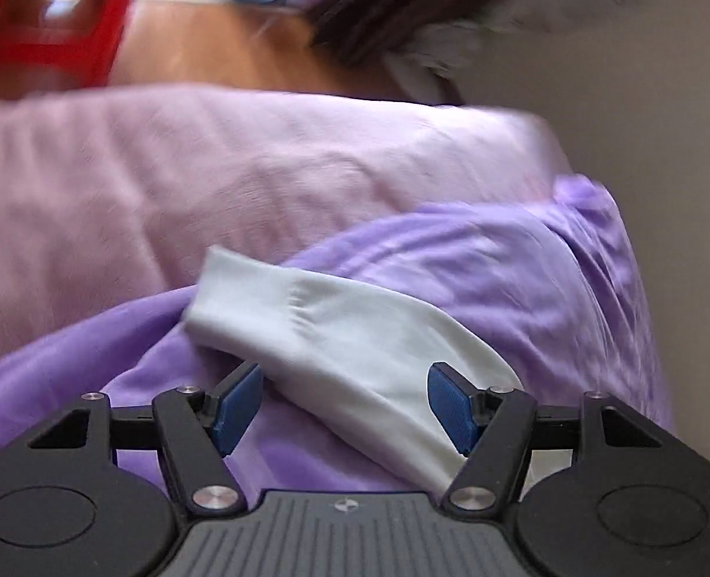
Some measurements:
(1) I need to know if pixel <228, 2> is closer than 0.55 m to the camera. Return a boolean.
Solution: False
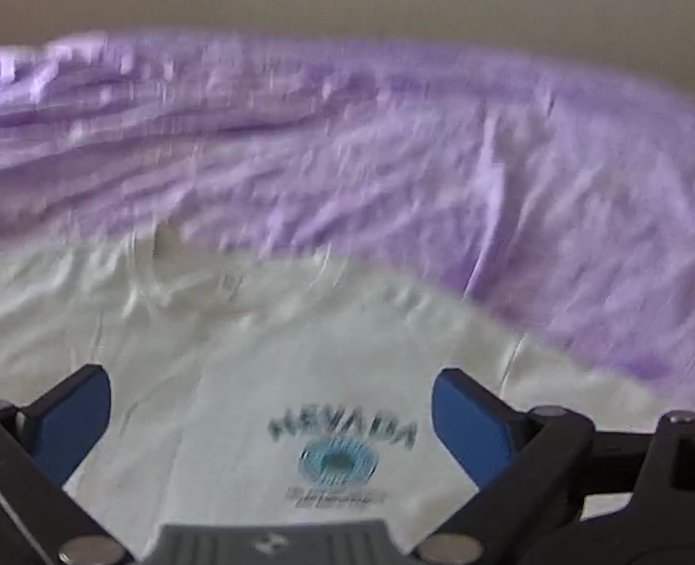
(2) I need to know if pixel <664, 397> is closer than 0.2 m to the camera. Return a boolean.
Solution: False
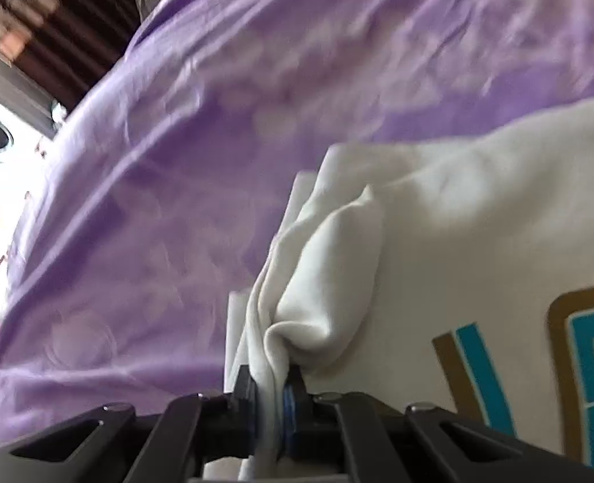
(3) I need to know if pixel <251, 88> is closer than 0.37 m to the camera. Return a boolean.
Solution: True
